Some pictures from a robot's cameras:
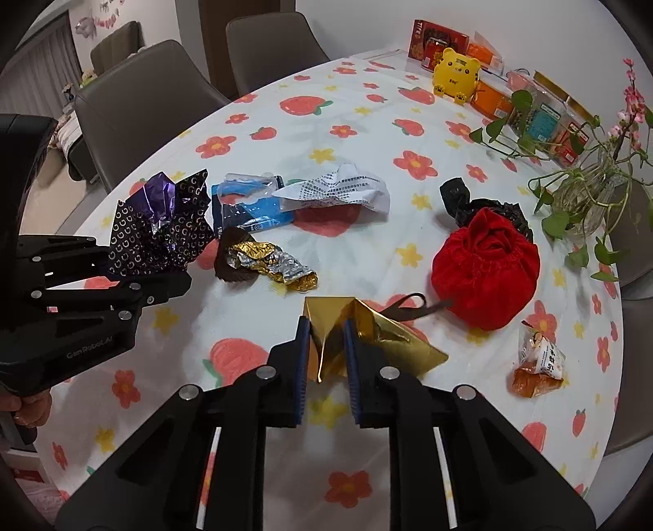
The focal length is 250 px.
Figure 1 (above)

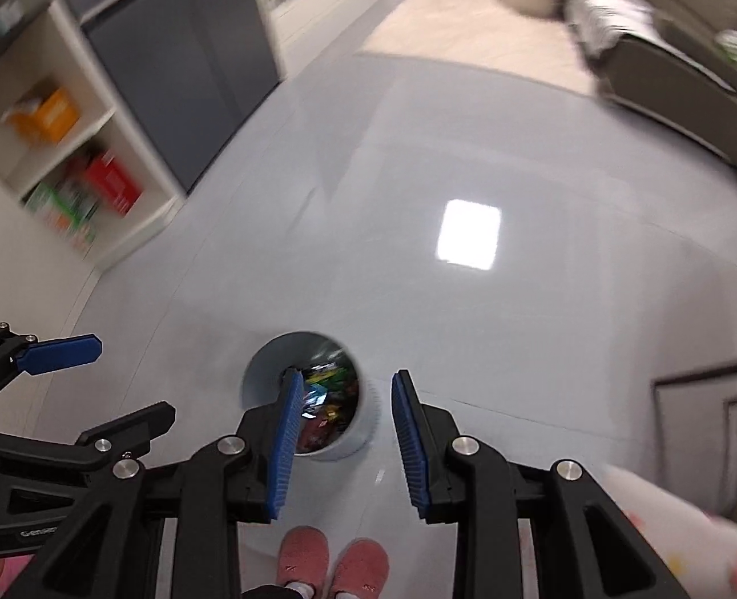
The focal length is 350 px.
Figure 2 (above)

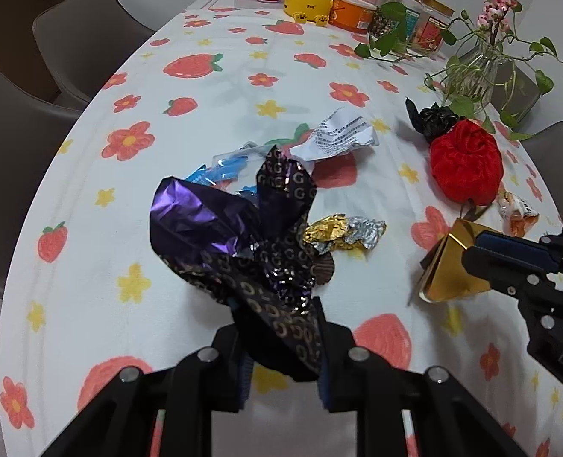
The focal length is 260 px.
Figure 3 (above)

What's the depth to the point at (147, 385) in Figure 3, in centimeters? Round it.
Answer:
6 cm.
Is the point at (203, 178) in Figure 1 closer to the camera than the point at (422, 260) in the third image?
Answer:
Yes.
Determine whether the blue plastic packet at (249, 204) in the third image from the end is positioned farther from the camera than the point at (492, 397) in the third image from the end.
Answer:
Yes.
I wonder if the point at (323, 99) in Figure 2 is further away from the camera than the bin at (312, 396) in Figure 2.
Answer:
Yes.
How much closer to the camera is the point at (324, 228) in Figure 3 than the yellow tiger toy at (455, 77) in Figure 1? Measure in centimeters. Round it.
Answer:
21 cm.
